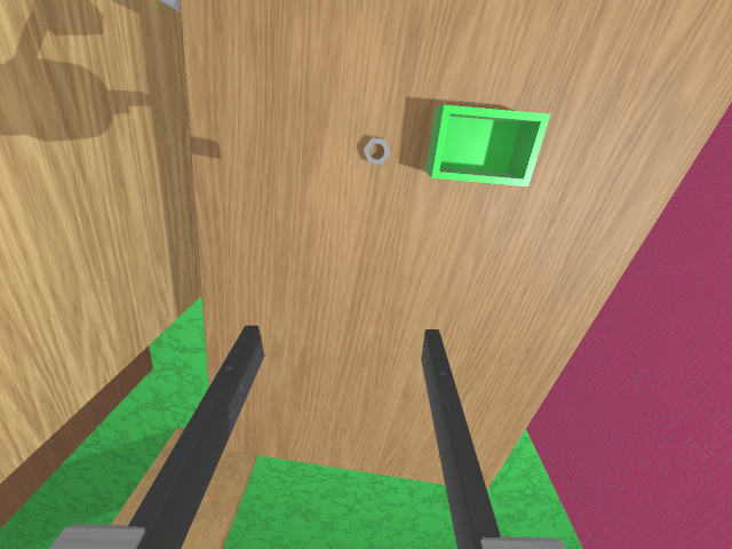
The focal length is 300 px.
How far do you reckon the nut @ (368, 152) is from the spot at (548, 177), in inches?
8.1

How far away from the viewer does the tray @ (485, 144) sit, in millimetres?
326

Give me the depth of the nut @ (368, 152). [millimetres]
326

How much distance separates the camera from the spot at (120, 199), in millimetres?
627

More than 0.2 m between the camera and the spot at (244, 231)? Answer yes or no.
Yes.

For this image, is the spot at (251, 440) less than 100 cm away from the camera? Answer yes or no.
Yes.

